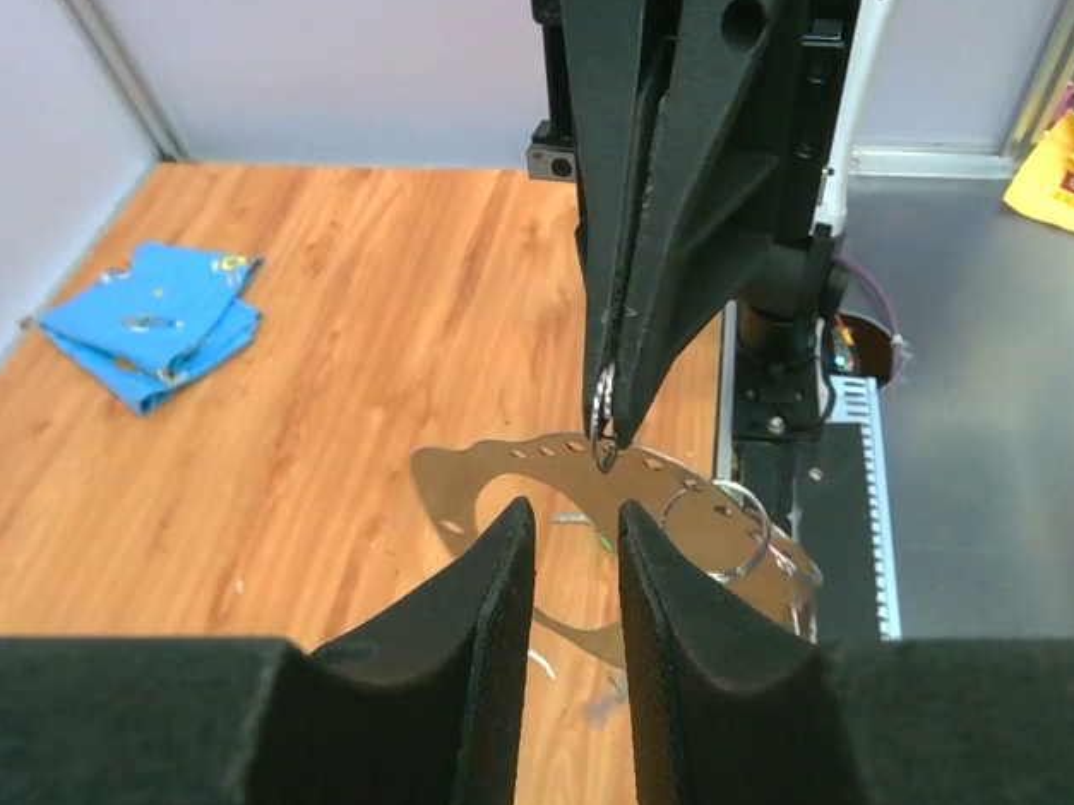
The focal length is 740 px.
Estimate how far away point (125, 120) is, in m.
0.900
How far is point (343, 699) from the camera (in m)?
0.042
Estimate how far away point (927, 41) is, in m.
0.715
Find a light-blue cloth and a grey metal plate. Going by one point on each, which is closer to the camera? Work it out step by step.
Light-blue cloth: pixel (153, 326), depth ≈ 71.8 cm
Grey metal plate: pixel (1042, 504), depth ≈ 55.1 cm
Comparison: 55.1 < 71.8
Answer: grey metal plate
